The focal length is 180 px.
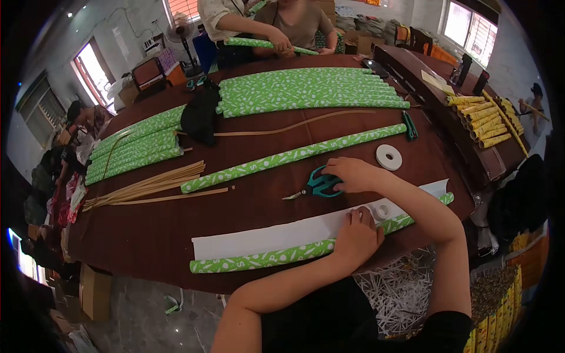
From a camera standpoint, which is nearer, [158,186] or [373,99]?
[158,186]

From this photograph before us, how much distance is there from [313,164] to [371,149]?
0.179 m

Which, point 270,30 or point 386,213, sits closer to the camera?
point 386,213

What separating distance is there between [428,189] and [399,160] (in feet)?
0.399

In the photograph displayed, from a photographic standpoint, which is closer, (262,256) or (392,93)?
(262,256)

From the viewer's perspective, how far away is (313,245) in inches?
13.19

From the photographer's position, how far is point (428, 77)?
0.561 metres

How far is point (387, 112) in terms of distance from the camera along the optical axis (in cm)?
54.1

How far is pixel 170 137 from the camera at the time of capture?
1.752 feet

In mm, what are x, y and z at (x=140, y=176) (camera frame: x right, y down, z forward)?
(-470, -1, 467)

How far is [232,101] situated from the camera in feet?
1.943

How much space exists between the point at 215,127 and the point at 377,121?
540 mm

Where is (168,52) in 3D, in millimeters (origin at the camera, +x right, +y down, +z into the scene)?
(-1648, -1814, 1759)

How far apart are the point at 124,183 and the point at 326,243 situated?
2.175ft

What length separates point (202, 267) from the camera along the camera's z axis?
12.74 inches

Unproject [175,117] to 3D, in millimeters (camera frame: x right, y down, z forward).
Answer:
(-386, -217, 546)

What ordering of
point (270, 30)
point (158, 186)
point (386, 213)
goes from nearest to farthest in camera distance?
point (386, 213) < point (158, 186) < point (270, 30)

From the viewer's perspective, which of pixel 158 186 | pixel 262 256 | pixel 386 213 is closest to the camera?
pixel 262 256

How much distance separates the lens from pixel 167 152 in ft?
1.644

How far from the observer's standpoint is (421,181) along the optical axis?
0.386m

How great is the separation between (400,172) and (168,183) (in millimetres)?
645

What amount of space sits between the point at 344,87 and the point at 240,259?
2.113 ft

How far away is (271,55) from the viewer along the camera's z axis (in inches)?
31.13
